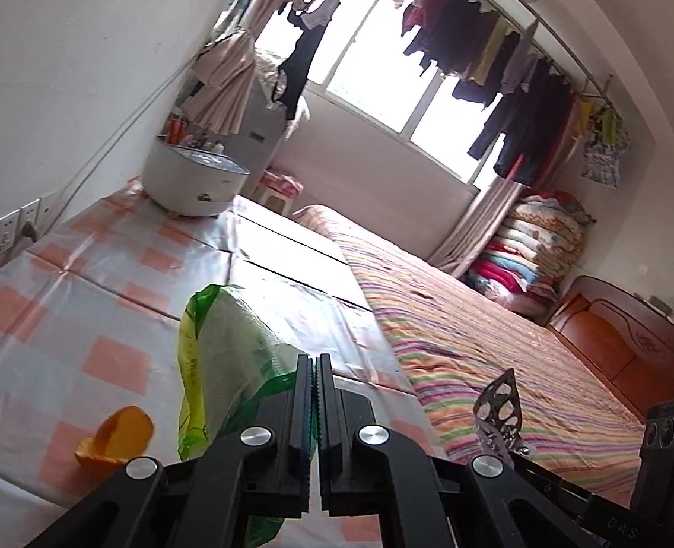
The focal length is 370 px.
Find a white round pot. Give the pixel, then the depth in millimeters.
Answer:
(194,181), 590 millimeters

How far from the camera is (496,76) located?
195.0cm

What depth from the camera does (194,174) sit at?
583 millimetres

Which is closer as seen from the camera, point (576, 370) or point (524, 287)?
point (576, 370)

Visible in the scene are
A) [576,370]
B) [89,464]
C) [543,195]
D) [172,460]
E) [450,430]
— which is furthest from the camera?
[543,195]

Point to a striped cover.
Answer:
(491, 344)

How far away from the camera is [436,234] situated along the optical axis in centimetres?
311.4

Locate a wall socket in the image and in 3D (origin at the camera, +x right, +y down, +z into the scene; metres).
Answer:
(10,225), at (-0.617, -0.092, 0.480)

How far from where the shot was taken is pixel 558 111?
7.223 feet

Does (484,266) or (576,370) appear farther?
(484,266)

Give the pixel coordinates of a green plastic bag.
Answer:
(227, 344)

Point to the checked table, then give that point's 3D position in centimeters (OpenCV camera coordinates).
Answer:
[16, 320], at (-27.2, 4.1, 22.0)

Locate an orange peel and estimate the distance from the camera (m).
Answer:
(117, 442), 0.178 m

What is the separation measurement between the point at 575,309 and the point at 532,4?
7.280 ft

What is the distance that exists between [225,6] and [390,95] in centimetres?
168.3

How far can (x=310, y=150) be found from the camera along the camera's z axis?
103.13 inches

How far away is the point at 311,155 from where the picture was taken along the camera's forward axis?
263.8cm

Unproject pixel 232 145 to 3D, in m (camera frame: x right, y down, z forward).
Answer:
(-0.596, -0.745, 1.961)

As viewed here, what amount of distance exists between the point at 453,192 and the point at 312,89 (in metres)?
1.465

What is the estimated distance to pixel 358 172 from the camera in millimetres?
2769

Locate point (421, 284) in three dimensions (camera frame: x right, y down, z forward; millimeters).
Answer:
(284, 34, 1204)

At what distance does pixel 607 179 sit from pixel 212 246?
2.959 meters

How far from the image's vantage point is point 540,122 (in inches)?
88.63
